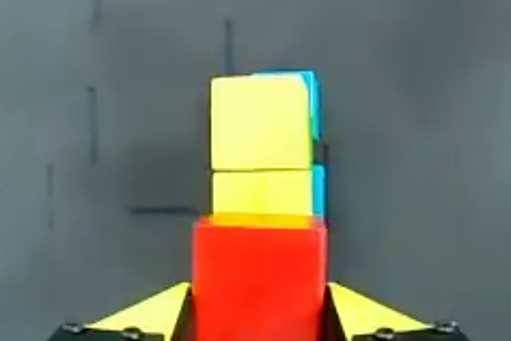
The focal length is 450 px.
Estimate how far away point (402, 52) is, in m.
0.228
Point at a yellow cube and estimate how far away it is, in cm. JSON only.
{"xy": [261, 113], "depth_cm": 14.6}
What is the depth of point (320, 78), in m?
0.234
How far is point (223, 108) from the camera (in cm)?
14.9
